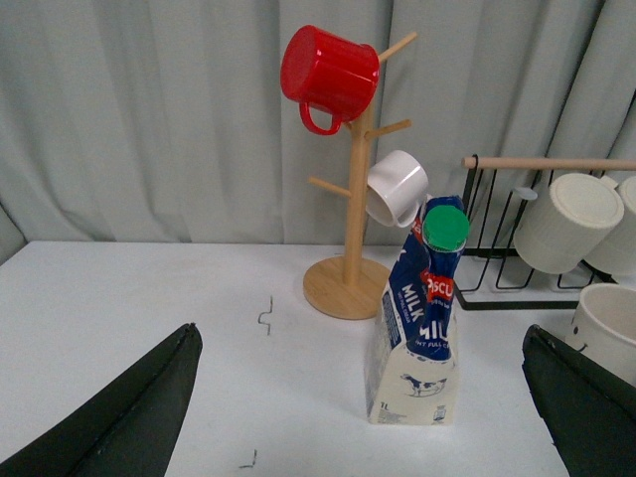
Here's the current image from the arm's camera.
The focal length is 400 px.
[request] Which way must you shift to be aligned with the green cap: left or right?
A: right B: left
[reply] A
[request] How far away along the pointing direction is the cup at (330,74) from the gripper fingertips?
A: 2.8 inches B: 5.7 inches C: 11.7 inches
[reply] C
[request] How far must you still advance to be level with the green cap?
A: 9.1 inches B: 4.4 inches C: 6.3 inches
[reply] C
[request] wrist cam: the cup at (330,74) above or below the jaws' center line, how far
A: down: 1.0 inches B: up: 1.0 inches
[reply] B
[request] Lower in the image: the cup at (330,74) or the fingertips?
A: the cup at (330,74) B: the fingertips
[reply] B
